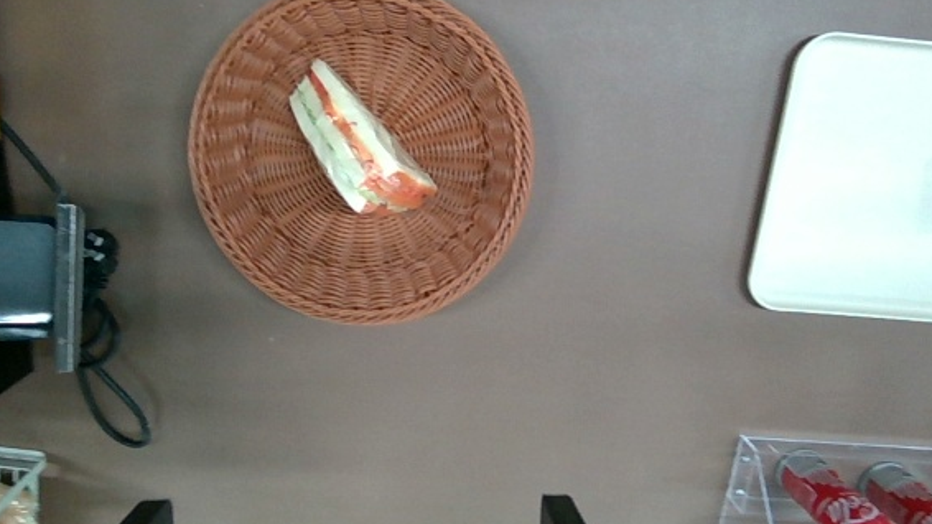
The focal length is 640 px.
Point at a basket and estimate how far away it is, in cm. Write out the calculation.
Location: (229, 180)
Endpoints: (190, 166), (533, 138)
Apparent size = √((533 − 190)² + (166 − 138)²) = 344 px
Physical size ≈ 29.6 cm
Depth = focal length × physical size ÷ apparent size = 640 × 29.6 ÷ 344 = 55.1 cm
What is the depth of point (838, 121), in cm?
59.6
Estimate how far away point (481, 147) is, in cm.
58.3
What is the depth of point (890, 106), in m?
0.593
